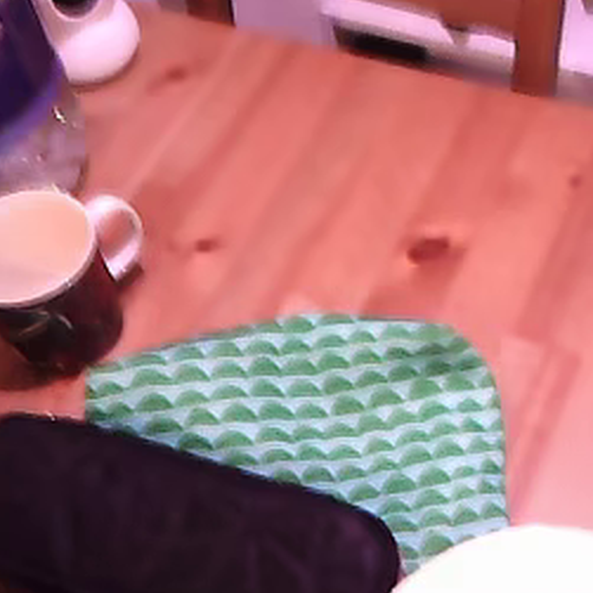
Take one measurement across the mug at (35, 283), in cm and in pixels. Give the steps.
Actual size ≈ 9.3 cm
Opposite edges: (19, 350), (58, 192)
Size in pixels = sqrt((58 - 19)^2 + (350 - 192)^2) = 163 px
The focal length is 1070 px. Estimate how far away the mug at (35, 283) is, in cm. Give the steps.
Distance from the camera = focal length * actual size / size in pixels = 1070 * 9.3 / 163 = 61.0 cm
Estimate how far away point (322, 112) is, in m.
0.752
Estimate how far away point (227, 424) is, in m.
0.570
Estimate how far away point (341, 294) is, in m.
0.664
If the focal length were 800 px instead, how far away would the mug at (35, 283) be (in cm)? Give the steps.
Distance from the camera = focal length * actual size / size in pixels = 800 * 9.3 / 163 = 45.6 cm
